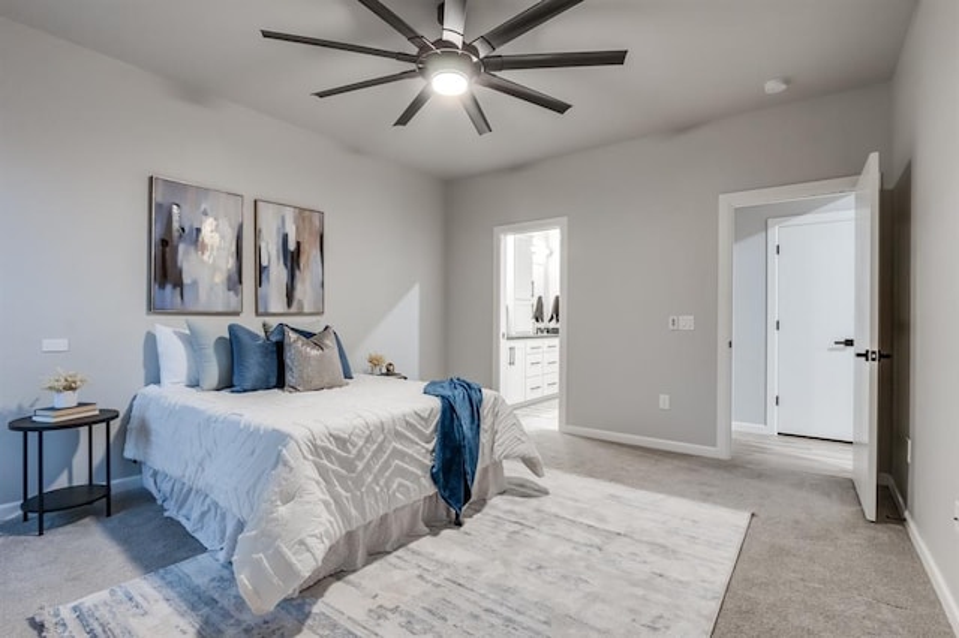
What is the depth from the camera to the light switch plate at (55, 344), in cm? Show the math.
Edge pixels: (41, 345), (69, 345)
True size across the line of sight ≈ 16.3 cm
Size in pixels = 69 - 41 = 28 px
Focal length ≈ 490 px
Distance from the camera = focal length * true size / size in pixels = 490 * 16.3 / 28 = 285.2 cm
